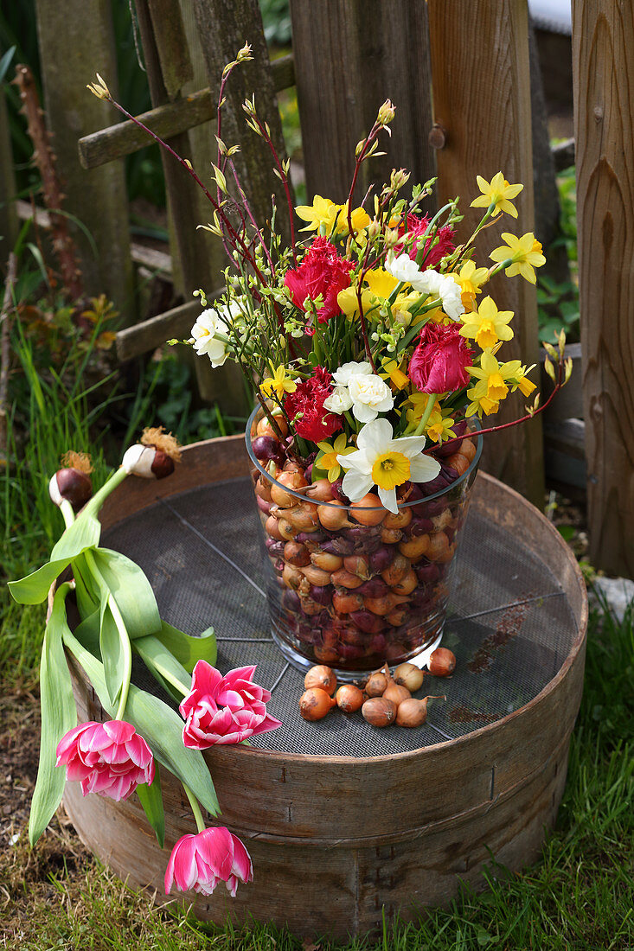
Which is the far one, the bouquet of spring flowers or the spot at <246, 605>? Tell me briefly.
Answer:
Looks like the spot at <246, 605>.
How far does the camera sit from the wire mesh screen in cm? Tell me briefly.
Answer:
Estimated at 129.0 cm.
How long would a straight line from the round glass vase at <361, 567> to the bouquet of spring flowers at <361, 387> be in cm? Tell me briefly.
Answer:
About 17.0 cm apart.
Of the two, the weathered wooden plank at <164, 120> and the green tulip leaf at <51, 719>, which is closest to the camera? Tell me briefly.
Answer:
The green tulip leaf, I think.
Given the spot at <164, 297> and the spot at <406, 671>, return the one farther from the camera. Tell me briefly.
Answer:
The spot at <164, 297> is the farther one.
